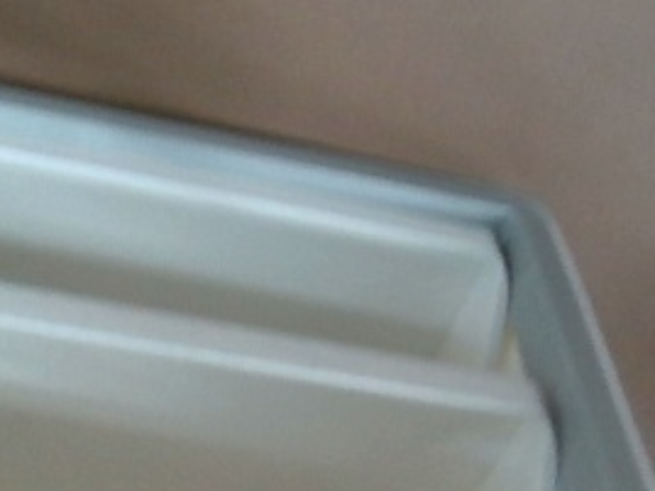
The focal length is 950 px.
Please tell me the depth of point 399,313 as seen from the camera. Report lengths in cm.

30.7

Would point 208,113 be farther from the viewpoint than point 162,352?

yep

What's the range from the camera to point 448,45, in cm?

28.1

Next: point 556,428 or point 147,106, which is closer to the camera?

point 556,428

